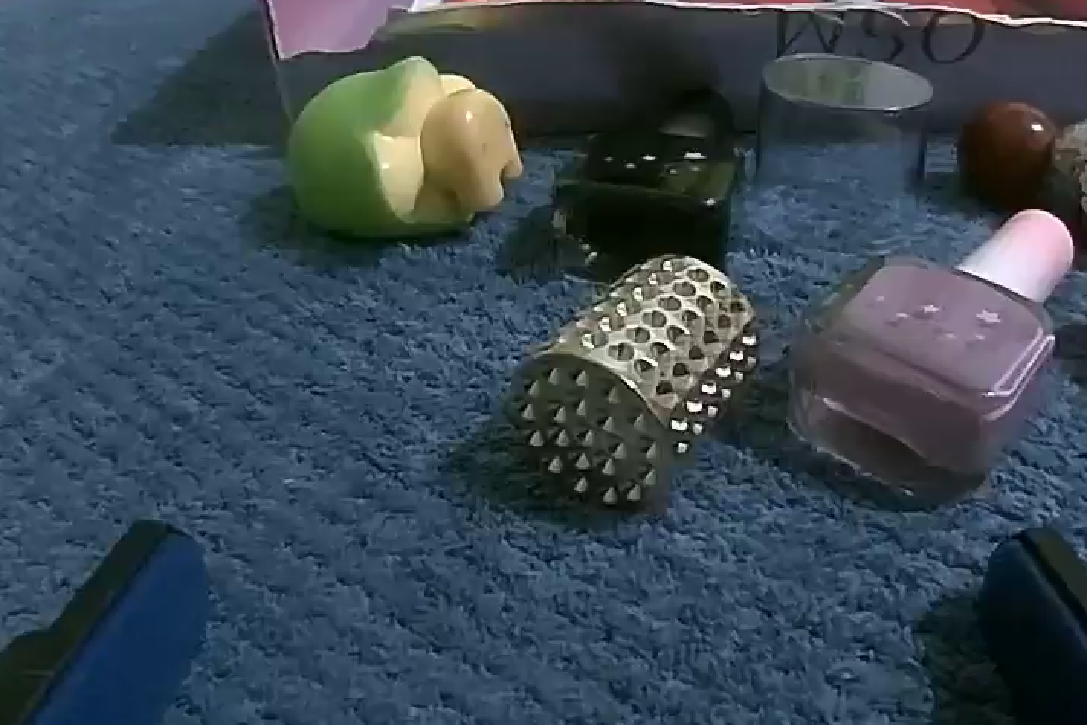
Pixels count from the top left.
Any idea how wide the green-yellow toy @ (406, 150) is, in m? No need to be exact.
Close to 0.05 m.
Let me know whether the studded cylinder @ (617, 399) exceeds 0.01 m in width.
yep
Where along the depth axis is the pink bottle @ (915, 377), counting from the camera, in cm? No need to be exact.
Somewhere near 13 cm.
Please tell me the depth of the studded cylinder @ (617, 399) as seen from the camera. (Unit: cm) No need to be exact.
Looks like 12 cm.
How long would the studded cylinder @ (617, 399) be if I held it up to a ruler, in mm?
39 mm, roughly.
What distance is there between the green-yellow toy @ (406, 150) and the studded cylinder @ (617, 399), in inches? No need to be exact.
That's roughly 3 in.
